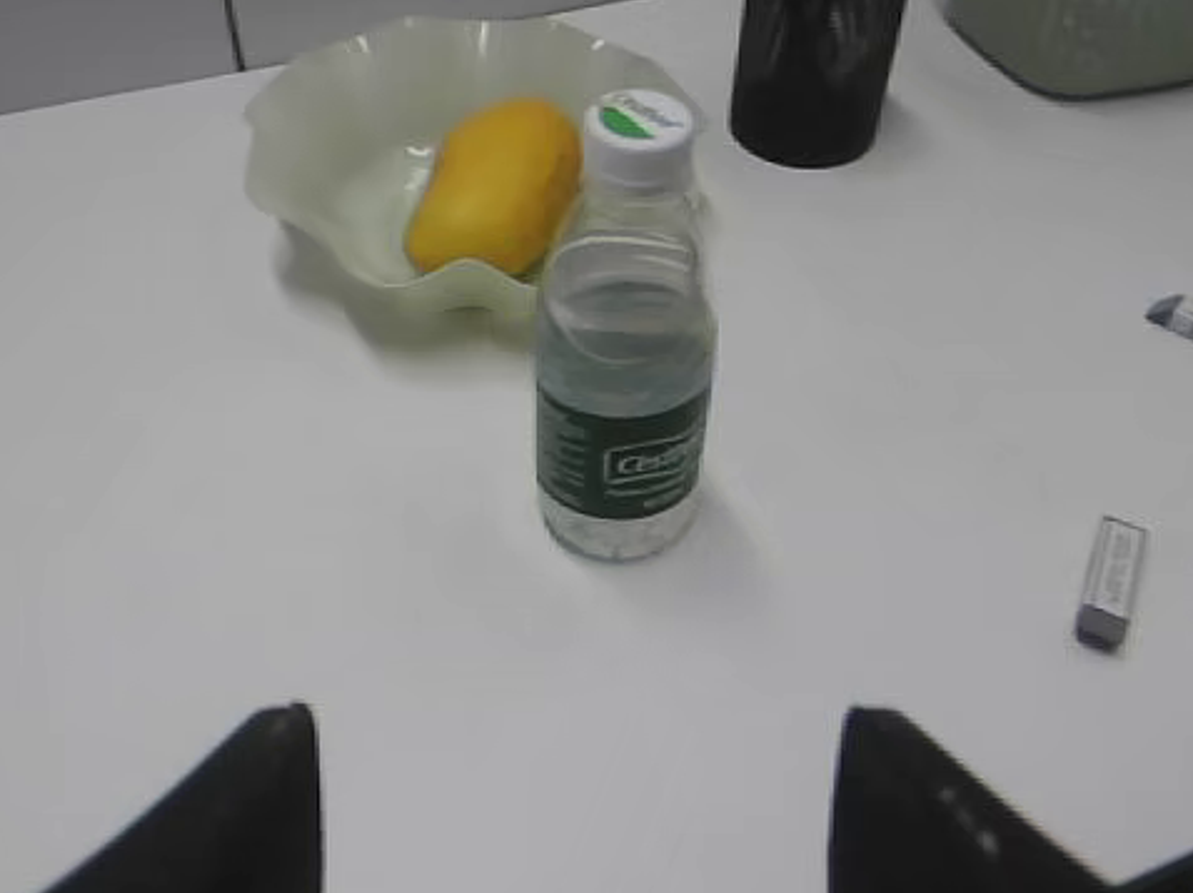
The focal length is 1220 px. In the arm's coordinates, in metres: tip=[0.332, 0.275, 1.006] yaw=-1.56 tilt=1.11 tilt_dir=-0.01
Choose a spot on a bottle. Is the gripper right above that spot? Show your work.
Bottle: at (622, 362)
Where the gripper would land: below the picture
Gap right in the picture ~ 0.025 m
Gap up in the picture ~ 0.220 m
Picture right, in the arm's axes = (cos(yaw), sin(yaw)) = (cos(-1.56), sin(-1.56)) = (0.011, -1.000)
Picture up, in the arm's axes = (-sin(yaw), cos(yaw)) = (1.000, 0.011)
Move = gap right * picture right + gap up * picture up = 0.025 * (0.011, -1.000) + 0.220 * (1.000, 0.011) = (0.220, -0.023) m
Target = tip + move = (0.332, 0.275) + (0.220, -0.023) = (0.552, 0.252) m
Distance to move = sqrt(0.220**2 + (-0.023)**2) = 0.221 m
Lined up (within 0.02 m)? 0.221 >= 0.02, so no
